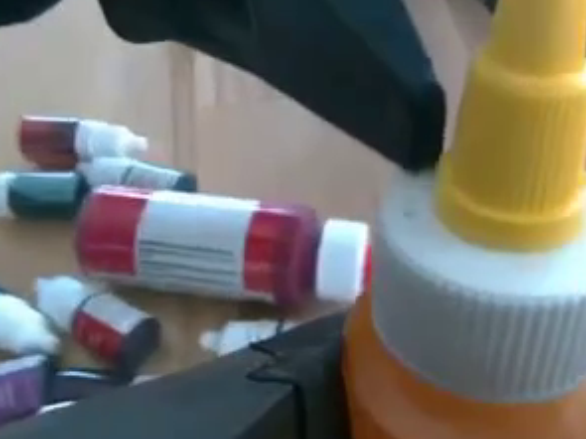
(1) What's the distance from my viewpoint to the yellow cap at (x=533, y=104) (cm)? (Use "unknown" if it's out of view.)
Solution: 5.4 cm
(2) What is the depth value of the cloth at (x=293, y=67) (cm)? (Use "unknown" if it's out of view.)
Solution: unknown
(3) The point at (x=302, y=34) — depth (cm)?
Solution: 7.9 cm
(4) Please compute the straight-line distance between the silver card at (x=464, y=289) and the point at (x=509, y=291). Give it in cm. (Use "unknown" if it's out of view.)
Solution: unknown
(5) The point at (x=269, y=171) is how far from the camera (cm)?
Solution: 27.5 cm
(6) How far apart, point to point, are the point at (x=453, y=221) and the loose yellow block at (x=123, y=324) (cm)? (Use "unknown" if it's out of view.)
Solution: unknown
